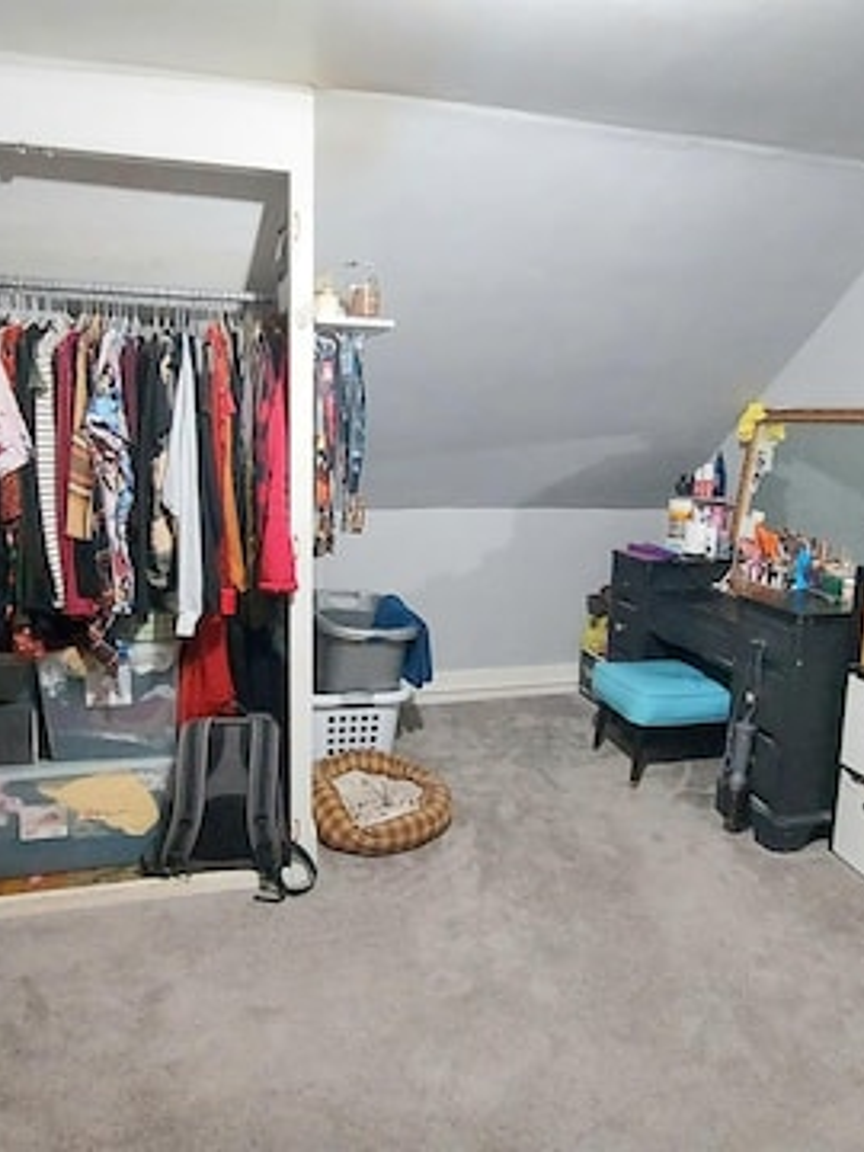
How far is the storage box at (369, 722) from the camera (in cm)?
299.2
